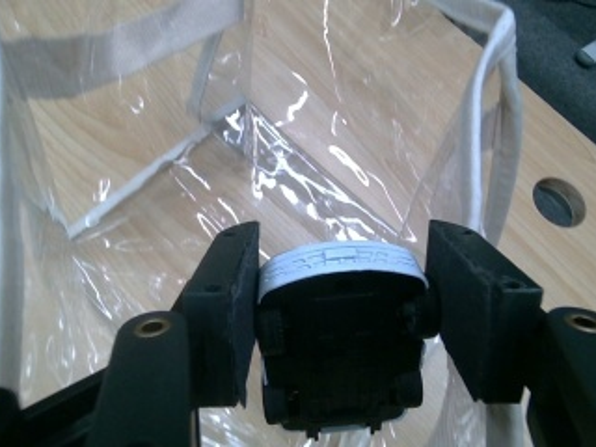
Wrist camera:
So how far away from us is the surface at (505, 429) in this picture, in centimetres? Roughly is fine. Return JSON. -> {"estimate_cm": 8}
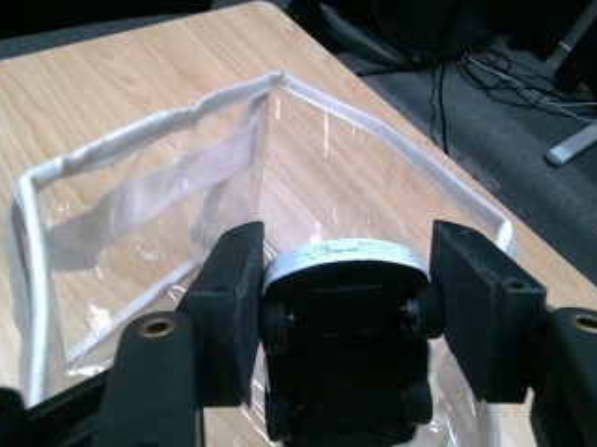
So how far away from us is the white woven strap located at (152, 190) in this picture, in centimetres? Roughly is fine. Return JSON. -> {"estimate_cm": 24}
